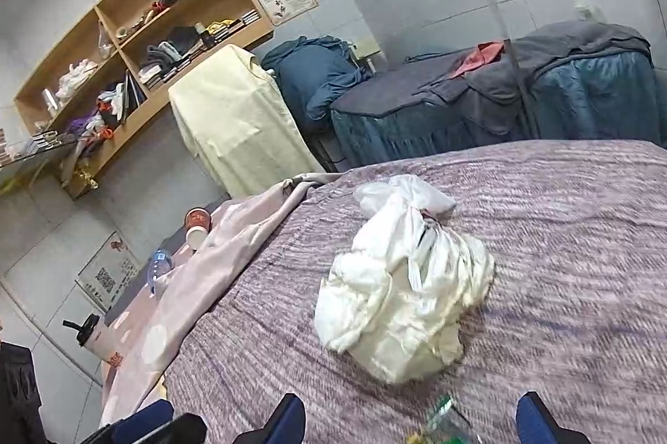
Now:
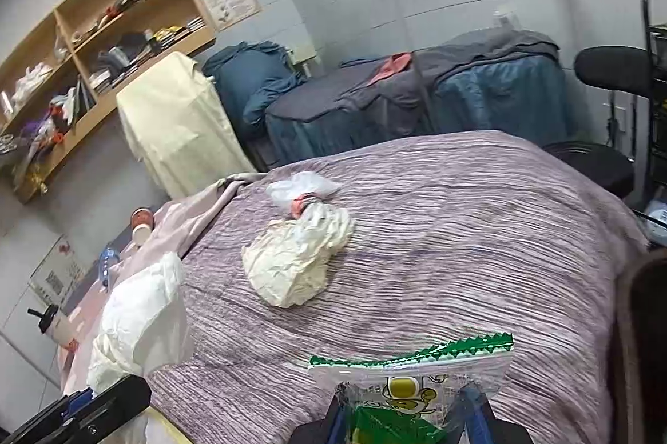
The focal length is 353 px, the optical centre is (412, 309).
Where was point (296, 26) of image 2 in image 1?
[357, 20]
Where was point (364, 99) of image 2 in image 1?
[451, 91]
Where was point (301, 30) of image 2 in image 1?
[362, 25]
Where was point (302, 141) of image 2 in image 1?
[373, 138]
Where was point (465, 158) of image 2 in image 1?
[634, 179]
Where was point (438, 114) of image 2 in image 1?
[537, 111]
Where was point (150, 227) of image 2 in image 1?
[206, 230]
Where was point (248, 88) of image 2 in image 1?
[311, 83]
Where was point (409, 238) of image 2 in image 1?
[591, 299]
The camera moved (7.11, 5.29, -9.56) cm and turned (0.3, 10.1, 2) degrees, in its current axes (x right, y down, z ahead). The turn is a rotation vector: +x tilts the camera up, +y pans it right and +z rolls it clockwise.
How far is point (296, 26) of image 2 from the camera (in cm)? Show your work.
In image 1: (357, 20)
Lens distortion: too large to triangulate
Depth ≈ 204.2 cm
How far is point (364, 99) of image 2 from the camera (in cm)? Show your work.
In image 1: (451, 91)
Lens distortion: too large to triangulate
Depth ≈ 76.6 cm
